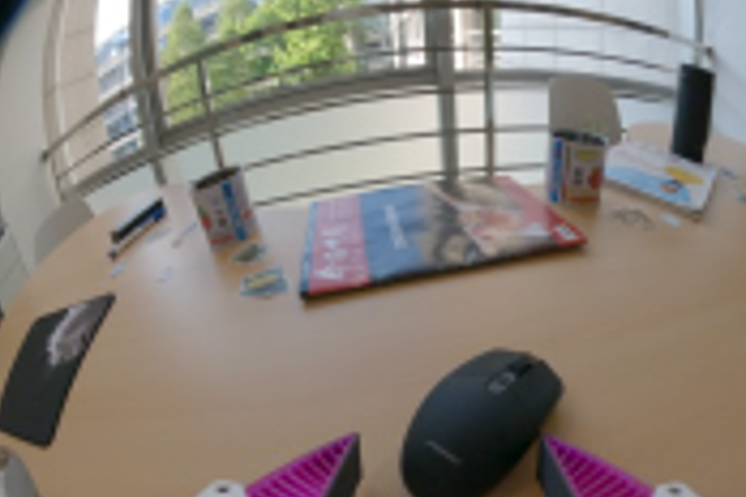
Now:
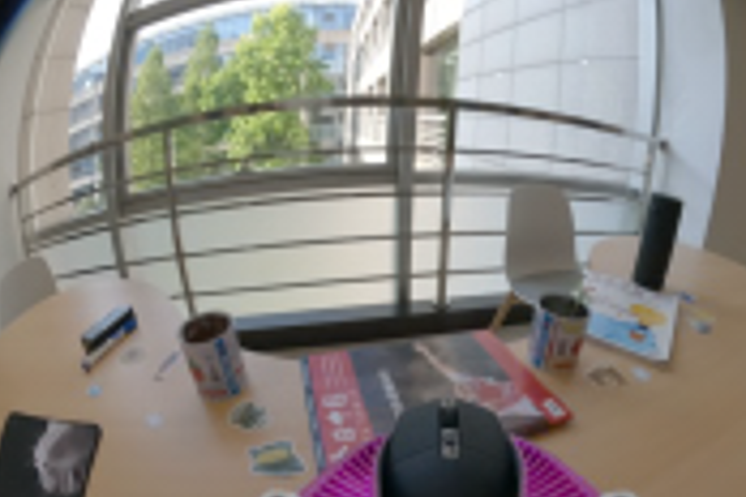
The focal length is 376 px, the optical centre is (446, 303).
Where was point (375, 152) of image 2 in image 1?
[413, 55]
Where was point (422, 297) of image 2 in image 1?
hidden
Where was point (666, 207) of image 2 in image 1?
[697, 78]
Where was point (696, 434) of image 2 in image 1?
[733, 283]
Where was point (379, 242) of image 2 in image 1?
[423, 139]
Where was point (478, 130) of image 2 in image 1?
[517, 30]
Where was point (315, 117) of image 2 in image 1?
[348, 28]
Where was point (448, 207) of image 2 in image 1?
[491, 103]
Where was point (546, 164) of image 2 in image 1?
[591, 63]
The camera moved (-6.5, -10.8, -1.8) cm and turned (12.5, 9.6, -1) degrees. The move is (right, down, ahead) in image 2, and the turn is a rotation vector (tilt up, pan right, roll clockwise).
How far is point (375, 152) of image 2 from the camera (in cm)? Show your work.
Same point in image 1: (413, 55)
Lens distortion: too large to triangulate
Estimated depth ≈ 162.1 cm
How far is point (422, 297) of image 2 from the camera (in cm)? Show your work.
Same point in image 1: hidden, so can't triangulate
Estimated depth ≈ 197.9 cm
